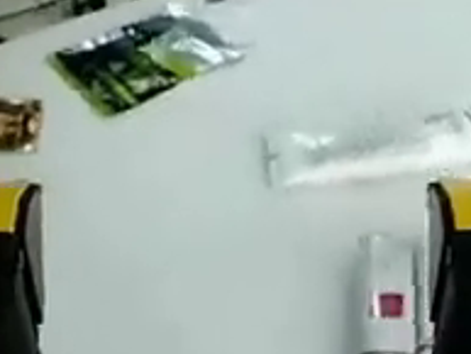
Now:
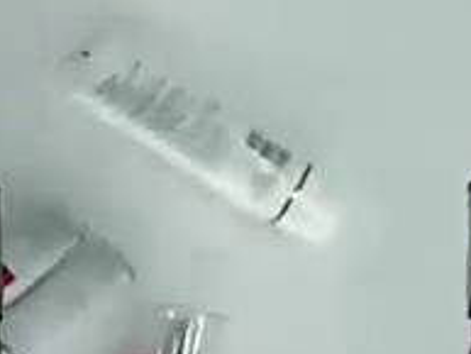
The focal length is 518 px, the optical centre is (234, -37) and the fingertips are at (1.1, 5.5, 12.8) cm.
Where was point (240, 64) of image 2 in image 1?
[370, 94]
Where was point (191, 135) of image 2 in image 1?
[397, 138]
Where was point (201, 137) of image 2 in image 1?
[403, 141]
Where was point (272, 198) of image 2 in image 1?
[470, 138]
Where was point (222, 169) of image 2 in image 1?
[432, 145]
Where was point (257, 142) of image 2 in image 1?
[430, 120]
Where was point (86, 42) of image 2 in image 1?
[266, 149]
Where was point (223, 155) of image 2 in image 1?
[423, 138]
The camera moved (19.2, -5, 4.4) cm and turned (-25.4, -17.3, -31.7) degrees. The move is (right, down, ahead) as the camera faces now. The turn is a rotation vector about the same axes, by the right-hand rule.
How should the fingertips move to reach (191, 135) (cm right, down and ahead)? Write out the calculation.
Same point in image 1: (397, 138)
Lens distortion: significant, but it mostly cancels in the depth
Without the rotation = (397, 138) rotated by (25.4, 17.3, 31.7) degrees = (498, 23)
Parallax in x = 498 - 191 = 307 px
Pixels from centre = 498 - 234 = 264 px
Depth = (focal length · move right - pixels from centre · move ahead) / parallax = (518 · 19.2 - 264 · 4.4) / 307 = (9945.6 - 1161.6) / 307 = 8784 / 307 = 28.6 cm
Right of the camera ≈ -2.5 cm
Down from the camera ≈ 9.9 cm
From the fingertips = (right, down, depth) - fingertips = (-2.5, 9.9, 28.6) - (1.1, 5.5, 12.8) = (-3.6, 4.4, 15.8) cm
Between the fingers? no
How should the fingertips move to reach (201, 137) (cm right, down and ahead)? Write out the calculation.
Same point in image 1: (403, 141)
Lens distortion: significant, but it mostly cancels in the depth
Without the rotation = (403, 141) rotated by (25.4, 17.3, 31.7) degrees = (501, 29)
Parallax in x = 501 - 201 = 300 px
Pixels from centre = 501 - 234 = 267 px
Depth = (focal length · move right - pixels from centre · move ahead) / parallax = (518 · 19.2 - 267 · 4.4) / 300 = (9945.6 - 1174.8) / 300 = 8770.8 / 300 = 29.2 cm
Right of the camera ≈ -1.9 cm
Down from the camera ≈ 10.3 cm
From the fingertips = (right, down, depth) - fingertips = (-1.9, 10.3, 29.2) - (1.1, 5.5, 12.8) = (-3.0, 4.8, 16.4) cm
Between the fingers? no
